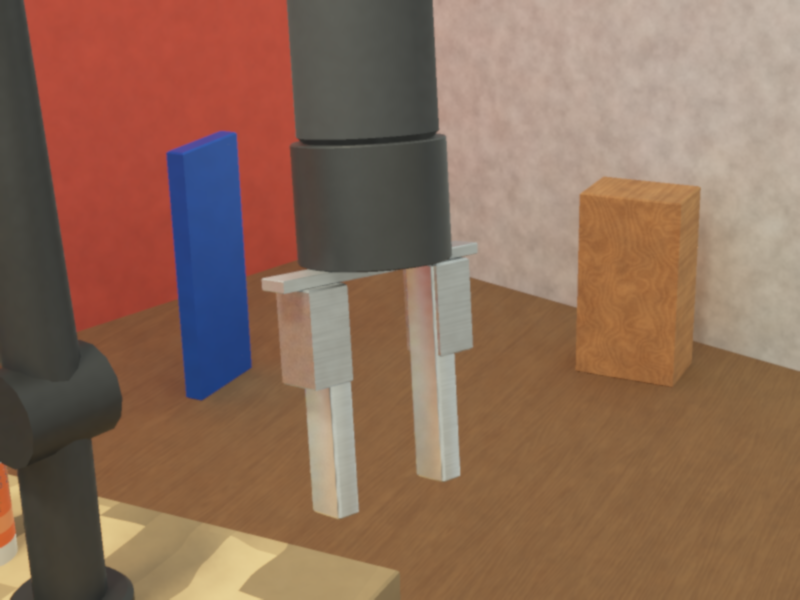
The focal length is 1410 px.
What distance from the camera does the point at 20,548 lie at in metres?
1.09

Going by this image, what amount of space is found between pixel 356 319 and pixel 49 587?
304.5 cm

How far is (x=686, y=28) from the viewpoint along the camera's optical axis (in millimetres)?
3527

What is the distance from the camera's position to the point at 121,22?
12.495 ft

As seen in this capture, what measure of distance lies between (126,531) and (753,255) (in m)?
2.71

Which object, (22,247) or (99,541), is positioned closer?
(22,247)

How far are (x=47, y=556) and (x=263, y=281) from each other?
360 millimetres

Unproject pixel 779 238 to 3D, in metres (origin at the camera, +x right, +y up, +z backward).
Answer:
(0.945, 0.153, -3.500)

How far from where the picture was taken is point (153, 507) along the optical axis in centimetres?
296.4

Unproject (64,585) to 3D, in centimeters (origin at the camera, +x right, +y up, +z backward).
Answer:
(-22.3, -19.0, -93.3)

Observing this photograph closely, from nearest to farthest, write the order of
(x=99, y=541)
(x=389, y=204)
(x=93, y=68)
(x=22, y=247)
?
(x=389, y=204)
(x=22, y=247)
(x=99, y=541)
(x=93, y=68)

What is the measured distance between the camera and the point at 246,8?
13.478 feet

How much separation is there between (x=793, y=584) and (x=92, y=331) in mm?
2112

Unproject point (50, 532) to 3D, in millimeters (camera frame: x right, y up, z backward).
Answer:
(-229, -152, -919)

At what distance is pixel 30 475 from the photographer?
2.976 ft

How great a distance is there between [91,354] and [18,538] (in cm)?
26.2

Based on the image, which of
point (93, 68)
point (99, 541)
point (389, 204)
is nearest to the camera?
point (389, 204)

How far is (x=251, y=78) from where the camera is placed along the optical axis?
13.719 ft

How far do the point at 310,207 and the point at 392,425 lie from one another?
2.67m

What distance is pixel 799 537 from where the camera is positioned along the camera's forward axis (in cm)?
278.6

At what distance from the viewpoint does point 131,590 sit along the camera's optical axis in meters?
0.97

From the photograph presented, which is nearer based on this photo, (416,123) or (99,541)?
(416,123)
